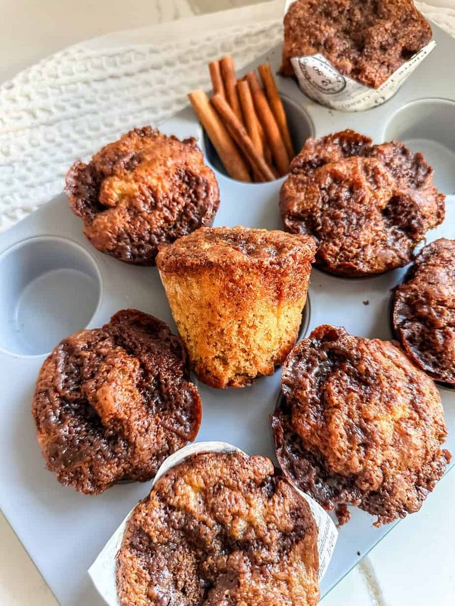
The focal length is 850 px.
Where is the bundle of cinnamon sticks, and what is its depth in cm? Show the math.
Pixel: (246, 122)
Edges: (217, 60), (271, 180)
Apparent size = √((271 - 217)² + (180 - 60)²) = 132 px
Actual size ≈ 6.4 cm
Distance from the camera = focal length × actual size / apparent size = 850 × 6.4 / 132 = 41.2 cm
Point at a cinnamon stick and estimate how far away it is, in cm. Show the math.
Pixel: (269, 125)
Edges: (250, 71), (285, 174)
Apparent size = √((285 - 250)² + (174 - 71)²) = 109 px
Actual size ≈ 5.3 cm
Distance from the camera = focal length × actual size / apparent size = 850 × 5.3 / 109 = 41.3 cm
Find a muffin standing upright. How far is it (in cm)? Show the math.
Pixel: (237, 298)
Edges: (225, 386), (245, 228)
Apparent size = √((245 - 225)² + (386 - 228)²) = 159 px
Actual size ≈ 6.3 cm
Distance from the camera = focal length × actual size / apparent size = 850 × 6.3 / 159 = 33.7 cm
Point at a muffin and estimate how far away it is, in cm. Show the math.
Pixel: (115, 402)
Edges: (60, 482), (167, 325)
Apparent size = √((167 - 60)² + (482 - 325)²) = 190 px
Actual size ≈ 7.6 cm
Distance from the camera = focal length × actual size / apparent size = 850 × 7.6 / 190 = 34.0 cm
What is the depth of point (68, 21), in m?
0.478
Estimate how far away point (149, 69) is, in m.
0.456
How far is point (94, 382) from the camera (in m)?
0.337
